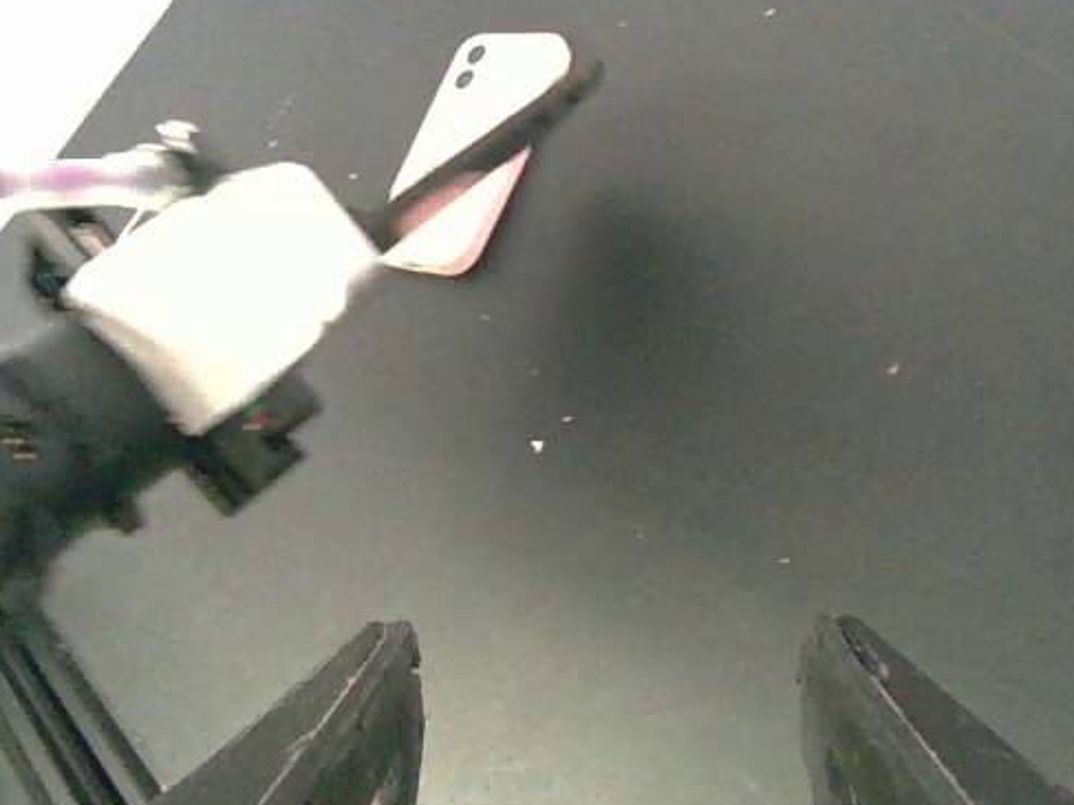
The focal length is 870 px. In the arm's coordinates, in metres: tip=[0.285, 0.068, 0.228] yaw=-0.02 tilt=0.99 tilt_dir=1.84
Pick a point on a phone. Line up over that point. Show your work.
Phone: at (499, 76)
Spot straight below the gripper: (889, 758)
Error right in the image: about -0.158 m
Error up in the image: about 0.352 m
Image right, in the arm's axes = (cos(yaw), sin(yaw)) = (cos(-0.02), sin(-0.02)) = (1.000, -0.020)
Image up, in the arm's axes = (-sin(yaw), cos(yaw)) = (0.020, 1.000)
Move = error right * image right + error up * image up = -0.158 * (1.000, -0.020) + 0.352 * (0.020, 1.000) = (-0.151, 0.355) m
New position = tip + move = (0.285, 0.068) + (-0.151, 0.355) = (0.134, 0.423) m
Length of the move = sqrt((-0.151)^2 + 0.355^2) = 0.386 m
Lined up to begin with (within 0.02 m)? 0.386 >= 0.02, so no
